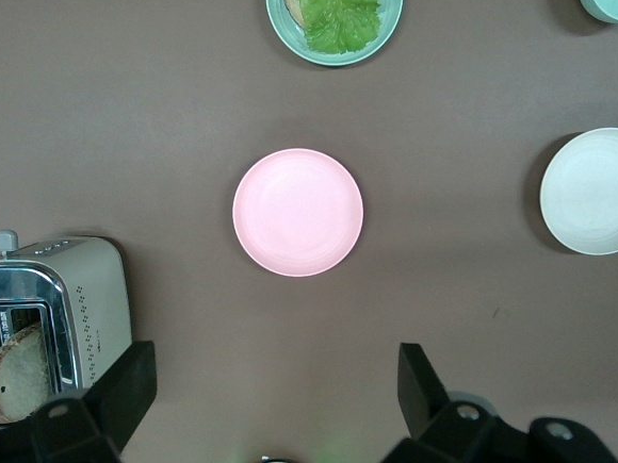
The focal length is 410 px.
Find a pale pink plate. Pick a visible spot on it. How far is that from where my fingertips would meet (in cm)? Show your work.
Where the fingertips would meet: pixel (276, 368), depth ≈ 16.4 cm
Pale pink plate: pixel (296, 212), depth ≈ 65.3 cm
Ahead = object depth − fingertip depth = 65.3 − 16.4 = 48.9 cm
Right of the fingertips ≈ 0.1 cm
Down from the fingertips ≈ -6.2 cm
Distance = √(ahead² + right² + down²) = √(48.9² + 0.1² + (-6.2)²) = 49.3 cm
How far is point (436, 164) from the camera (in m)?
0.649
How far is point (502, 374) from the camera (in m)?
0.696
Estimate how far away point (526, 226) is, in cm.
66.2
